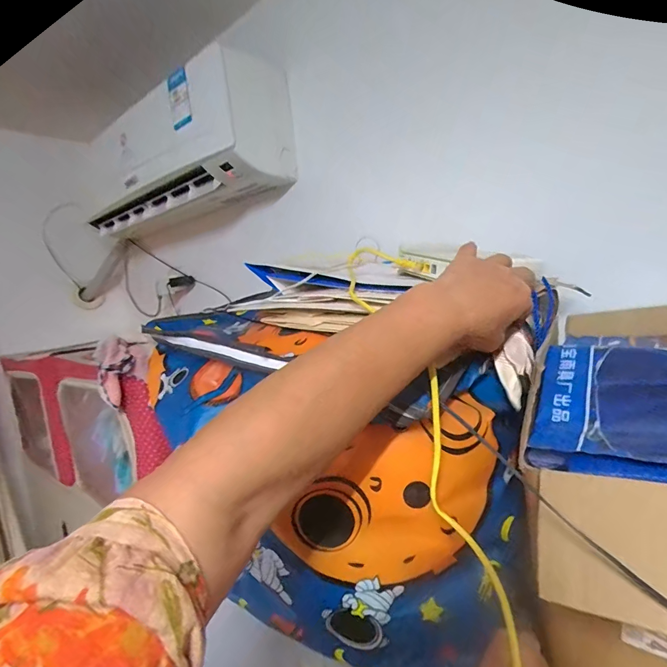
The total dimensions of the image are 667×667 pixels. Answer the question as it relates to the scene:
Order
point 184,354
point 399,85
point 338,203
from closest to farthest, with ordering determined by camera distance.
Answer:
point 184,354 → point 399,85 → point 338,203

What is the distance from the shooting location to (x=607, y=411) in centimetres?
34.6

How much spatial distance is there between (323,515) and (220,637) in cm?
76.8

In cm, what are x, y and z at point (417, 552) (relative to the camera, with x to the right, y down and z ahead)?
(7.8, 20.3, 36.3)

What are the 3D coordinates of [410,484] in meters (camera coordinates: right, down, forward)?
(0.071, 0.139, 0.359)

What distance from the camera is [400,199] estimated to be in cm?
109.0

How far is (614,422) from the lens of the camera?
334 mm

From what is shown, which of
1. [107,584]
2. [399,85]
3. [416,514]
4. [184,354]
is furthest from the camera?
[399,85]

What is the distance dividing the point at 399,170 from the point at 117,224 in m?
0.910

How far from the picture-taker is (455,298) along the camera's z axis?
12.18 inches

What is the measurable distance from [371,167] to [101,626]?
1.052 m

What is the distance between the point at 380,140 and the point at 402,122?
2.60 inches

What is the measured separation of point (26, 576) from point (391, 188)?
1.082 metres

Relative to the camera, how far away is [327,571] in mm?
366

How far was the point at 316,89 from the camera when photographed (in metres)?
0.930

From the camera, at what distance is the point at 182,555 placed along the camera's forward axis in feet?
0.589

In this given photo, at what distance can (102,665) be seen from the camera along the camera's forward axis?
15.1cm

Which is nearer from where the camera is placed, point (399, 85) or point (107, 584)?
point (107, 584)

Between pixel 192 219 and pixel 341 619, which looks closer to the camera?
pixel 341 619

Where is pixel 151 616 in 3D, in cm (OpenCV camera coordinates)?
(-7.1, 11.0, 15.2)

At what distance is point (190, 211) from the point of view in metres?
1.055

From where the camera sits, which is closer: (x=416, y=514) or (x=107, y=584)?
(x=107, y=584)

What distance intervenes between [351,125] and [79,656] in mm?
1041
